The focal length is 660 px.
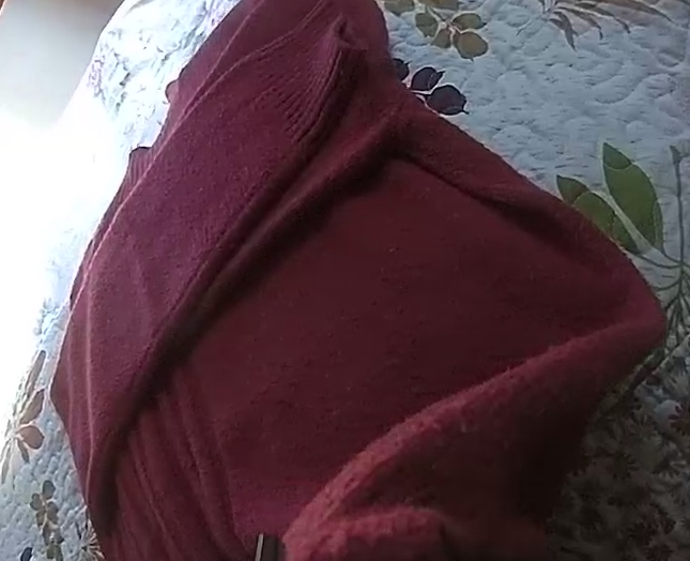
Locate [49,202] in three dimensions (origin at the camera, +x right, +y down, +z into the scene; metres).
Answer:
(-0.735, -0.218, 1.538)

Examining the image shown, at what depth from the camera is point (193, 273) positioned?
0.396m

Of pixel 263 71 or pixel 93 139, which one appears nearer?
pixel 263 71

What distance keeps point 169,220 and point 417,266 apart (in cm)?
19.4

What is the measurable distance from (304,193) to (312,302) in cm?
5.9

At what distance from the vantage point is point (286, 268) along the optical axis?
14.37 inches

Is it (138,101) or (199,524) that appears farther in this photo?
(138,101)

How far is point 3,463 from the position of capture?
698 mm

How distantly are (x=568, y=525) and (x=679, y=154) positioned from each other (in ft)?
0.633

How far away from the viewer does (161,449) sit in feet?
1.340

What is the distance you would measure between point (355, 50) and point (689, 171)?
182mm

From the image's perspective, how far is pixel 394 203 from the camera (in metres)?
0.331

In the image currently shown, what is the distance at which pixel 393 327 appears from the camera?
316 millimetres

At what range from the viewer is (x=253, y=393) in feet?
1.195

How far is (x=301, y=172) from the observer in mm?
368

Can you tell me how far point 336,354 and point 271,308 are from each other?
54 mm

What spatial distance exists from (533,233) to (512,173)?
33mm

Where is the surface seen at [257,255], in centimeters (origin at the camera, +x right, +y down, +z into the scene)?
(-5.0, -1.5, 37.3)

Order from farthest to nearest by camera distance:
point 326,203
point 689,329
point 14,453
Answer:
1. point 14,453
2. point 326,203
3. point 689,329

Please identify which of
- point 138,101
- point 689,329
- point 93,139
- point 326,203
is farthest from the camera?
point 93,139

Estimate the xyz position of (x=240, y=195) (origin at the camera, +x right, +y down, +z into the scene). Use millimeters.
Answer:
(-61, -51, 383)

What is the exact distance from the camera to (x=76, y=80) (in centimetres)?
209.1

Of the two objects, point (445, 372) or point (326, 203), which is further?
point (326, 203)
